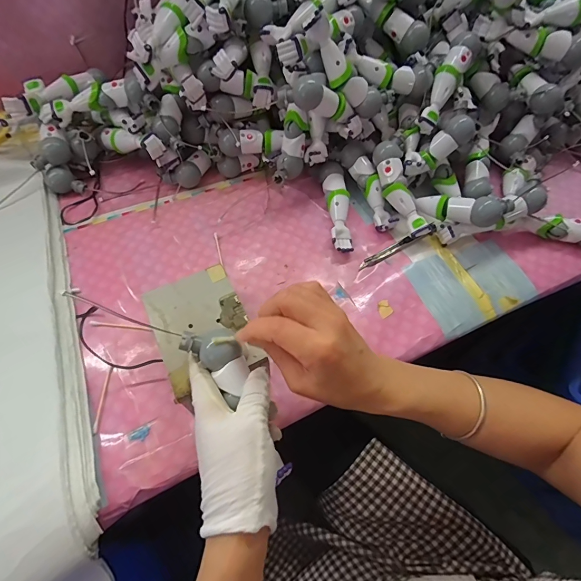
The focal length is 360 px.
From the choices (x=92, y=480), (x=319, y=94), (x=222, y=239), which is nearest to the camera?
(x=92, y=480)

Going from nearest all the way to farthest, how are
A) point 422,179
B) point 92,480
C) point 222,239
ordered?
1. point 92,480
2. point 222,239
3. point 422,179

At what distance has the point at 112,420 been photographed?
0.368m

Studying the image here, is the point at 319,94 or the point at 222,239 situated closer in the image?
the point at 319,94

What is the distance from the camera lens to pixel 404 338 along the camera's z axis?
42.0 centimetres

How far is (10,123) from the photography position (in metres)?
0.492

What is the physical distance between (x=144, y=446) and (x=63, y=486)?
2.78 inches

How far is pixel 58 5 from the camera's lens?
0.502 m

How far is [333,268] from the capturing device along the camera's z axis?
0.472 metres

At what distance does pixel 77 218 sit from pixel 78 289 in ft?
0.402

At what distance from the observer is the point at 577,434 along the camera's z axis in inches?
12.07

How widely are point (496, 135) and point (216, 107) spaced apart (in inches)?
16.85

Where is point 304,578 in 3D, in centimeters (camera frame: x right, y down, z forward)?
(1.9, 37.4, 47.0)

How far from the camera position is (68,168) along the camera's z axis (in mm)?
527

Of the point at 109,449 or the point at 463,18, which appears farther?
the point at 463,18

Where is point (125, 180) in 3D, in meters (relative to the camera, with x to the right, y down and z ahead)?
(-0.248, -0.165, 0.541)

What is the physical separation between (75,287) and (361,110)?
42.5 cm

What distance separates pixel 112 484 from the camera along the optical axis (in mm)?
341

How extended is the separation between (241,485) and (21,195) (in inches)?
19.66

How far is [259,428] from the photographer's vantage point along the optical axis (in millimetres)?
257

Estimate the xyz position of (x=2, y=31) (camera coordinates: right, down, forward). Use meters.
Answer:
(-0.404, -0.364, 0.508)

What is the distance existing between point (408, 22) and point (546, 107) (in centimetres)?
21.8

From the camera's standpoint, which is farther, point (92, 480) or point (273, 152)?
point (273, 152)
